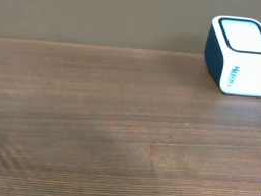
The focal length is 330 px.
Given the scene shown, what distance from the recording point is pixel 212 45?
548mm

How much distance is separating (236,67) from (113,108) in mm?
197

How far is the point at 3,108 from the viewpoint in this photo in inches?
15.88

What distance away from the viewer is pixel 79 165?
342mm

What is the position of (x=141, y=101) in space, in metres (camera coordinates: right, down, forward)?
(0.014, 0.005, 0.467)

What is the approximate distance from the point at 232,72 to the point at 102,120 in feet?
0.702

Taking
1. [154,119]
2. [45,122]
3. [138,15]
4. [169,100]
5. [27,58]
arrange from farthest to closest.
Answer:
[138,15] > [27,58] > [169,100] > [154,119] > [45,122]

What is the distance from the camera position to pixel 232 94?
52.3cm

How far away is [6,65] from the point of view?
0.495m

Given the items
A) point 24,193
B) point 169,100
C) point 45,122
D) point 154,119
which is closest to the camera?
point 24,193

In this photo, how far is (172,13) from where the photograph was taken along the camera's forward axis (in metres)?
0.612

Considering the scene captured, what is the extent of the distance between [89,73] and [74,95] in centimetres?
7.0

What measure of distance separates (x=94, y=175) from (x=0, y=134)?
119 millimetres

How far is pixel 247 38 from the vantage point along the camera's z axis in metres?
0.535

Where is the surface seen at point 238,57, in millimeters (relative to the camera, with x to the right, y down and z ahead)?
(156, -60, 501)

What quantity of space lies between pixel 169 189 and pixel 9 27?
42.4 centimetres

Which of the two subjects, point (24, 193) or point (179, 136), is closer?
point (24, 193)

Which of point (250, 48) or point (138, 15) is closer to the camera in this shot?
point (250, 48)

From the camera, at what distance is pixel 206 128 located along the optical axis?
438 millimetres

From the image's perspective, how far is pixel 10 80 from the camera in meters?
0.460

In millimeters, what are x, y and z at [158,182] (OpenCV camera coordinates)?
(28, 85, 343)

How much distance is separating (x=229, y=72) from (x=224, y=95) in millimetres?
37

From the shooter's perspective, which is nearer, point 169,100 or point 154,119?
point 154,119
